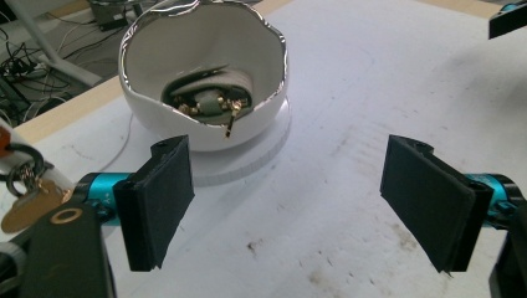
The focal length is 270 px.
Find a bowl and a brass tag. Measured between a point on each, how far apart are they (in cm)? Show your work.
Bowl: at (205, 133), depth ≈ 19.3 cm
Brass tag: at (29, 207), depth ≈ 16.1 cm
Offset across the image ≈ 11.0 cm
Depth offset = 19.3 - 16.1 = 3.2 cm
Distance = √(offset across the image² + depth offset²) = √(11.0² + 3.2²) = 11.5 cm
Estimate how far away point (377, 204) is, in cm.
22.3
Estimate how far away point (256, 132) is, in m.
0.222
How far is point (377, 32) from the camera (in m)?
0.407
